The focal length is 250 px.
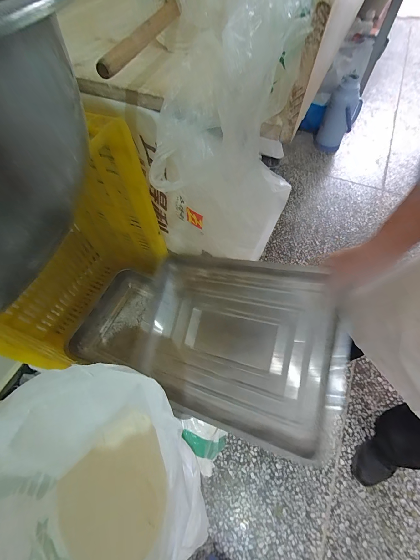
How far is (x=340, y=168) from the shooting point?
1.512 meters

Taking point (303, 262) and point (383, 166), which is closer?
point (303, 262)

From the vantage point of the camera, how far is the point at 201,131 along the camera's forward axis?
14.25 inches

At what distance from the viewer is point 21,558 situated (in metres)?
0.415

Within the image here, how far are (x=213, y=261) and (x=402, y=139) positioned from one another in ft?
6.031

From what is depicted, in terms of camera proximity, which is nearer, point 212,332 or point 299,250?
point 212,332

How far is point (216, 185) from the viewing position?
41.0 centimetres

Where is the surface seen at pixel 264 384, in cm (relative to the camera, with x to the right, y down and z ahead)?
(10.9, 20.8, 48.9)

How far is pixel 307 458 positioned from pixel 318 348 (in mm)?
180

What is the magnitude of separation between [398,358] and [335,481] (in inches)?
21.22

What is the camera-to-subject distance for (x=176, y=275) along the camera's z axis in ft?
2.057

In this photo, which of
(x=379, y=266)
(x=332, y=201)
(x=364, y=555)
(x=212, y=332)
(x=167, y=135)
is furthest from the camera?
(x=332, y=201)

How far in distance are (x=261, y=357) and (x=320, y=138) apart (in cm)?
155.7

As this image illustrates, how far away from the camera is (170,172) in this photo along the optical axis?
36.9 centimetres

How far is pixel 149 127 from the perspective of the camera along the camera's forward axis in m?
0.453

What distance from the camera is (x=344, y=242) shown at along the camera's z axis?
4.025 feet

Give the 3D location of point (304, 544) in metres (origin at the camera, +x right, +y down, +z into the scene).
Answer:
(0.272, 0.762, 0.706)

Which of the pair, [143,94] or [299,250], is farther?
[299,250]

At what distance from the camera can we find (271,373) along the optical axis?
49.0cm

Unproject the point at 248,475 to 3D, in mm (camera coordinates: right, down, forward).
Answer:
(123, 627, 788)

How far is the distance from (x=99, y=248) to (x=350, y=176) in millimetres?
1480

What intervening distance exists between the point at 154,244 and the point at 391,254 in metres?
0.502

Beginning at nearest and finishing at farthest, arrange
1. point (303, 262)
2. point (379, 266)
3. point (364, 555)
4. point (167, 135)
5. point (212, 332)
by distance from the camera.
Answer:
point (167, 135) < point (379, 266) < point (212, 332) < point (364, 555) < point (303, 262)
